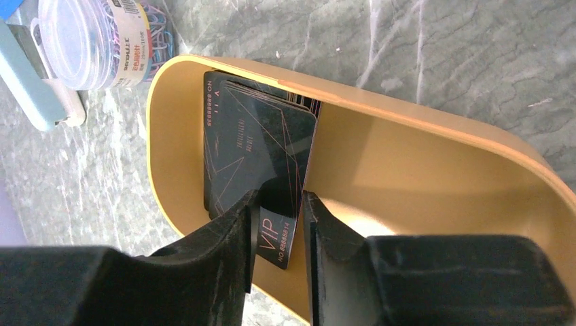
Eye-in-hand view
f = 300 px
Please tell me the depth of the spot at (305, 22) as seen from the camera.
14.4 centimeters.
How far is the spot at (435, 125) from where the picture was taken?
8.4 centimeters.
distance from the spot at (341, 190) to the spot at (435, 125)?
7.3 centimeters.
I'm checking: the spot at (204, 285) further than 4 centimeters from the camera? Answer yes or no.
Yes.
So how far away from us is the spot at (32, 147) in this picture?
40.0 centimeters.
